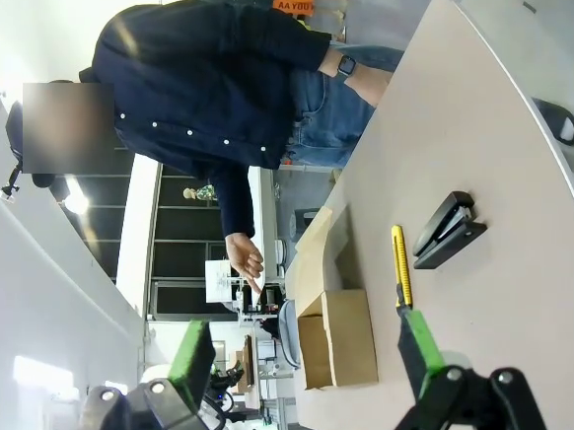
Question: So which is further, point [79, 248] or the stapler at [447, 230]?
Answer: point [79, 248]

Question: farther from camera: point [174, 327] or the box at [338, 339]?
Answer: point [174, 327]

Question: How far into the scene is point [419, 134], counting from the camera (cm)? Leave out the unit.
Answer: 48.8

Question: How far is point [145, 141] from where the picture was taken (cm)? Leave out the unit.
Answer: 82.2

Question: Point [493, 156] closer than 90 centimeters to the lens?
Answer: Yes

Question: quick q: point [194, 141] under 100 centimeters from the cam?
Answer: Yes

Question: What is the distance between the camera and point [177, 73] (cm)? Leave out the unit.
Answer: 68.2

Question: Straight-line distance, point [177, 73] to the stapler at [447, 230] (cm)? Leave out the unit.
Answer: 59.9

